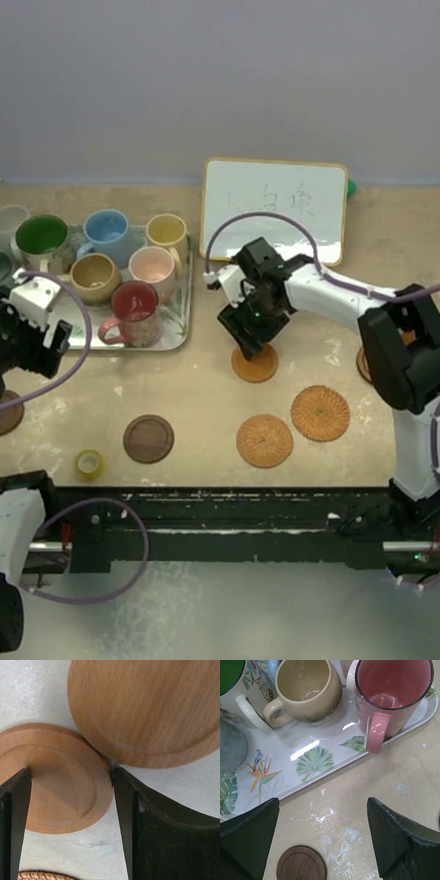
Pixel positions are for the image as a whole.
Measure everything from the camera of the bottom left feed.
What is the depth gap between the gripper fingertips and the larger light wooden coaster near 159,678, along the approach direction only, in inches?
Estimated 0.6 inches.
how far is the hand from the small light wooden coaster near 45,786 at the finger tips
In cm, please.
About 2.2 centimetres from the small light wooden coaster near 45,786.
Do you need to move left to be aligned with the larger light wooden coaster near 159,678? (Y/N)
N
